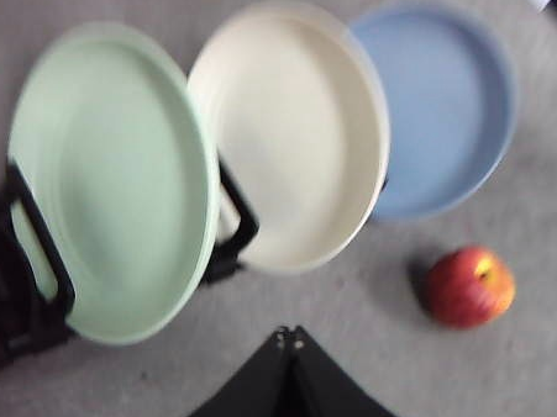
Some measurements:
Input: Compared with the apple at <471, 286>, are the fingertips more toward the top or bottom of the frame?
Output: The fingertips are closer to the bottom edge than the apple at <471, 286>.
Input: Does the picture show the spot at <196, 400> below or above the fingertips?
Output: In the picture, the spot at <196, 400> is below the fingertips.
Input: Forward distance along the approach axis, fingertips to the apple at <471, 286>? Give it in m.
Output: Around 0.324 m forward.
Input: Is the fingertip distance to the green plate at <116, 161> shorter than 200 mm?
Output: Nope
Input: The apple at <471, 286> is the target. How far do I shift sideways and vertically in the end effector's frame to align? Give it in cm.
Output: Move the gripper 15.7 cm to the right and 14.2 cm down.
